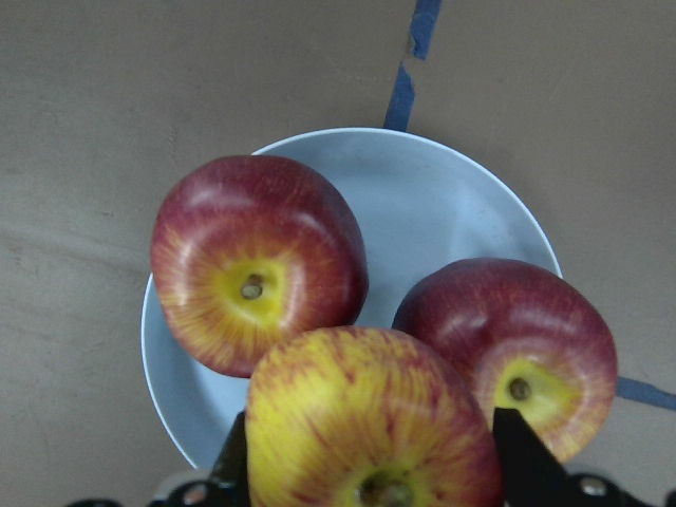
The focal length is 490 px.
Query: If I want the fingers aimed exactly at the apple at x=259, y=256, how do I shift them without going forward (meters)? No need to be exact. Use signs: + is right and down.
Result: -0.04, -0.06
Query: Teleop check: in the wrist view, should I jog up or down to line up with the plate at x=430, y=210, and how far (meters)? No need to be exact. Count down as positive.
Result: -0.07
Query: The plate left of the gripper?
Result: No.
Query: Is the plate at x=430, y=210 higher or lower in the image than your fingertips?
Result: Higher.
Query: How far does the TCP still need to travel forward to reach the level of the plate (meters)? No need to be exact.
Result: 0.06
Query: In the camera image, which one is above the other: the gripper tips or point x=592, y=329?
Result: Point x=592, y=329.
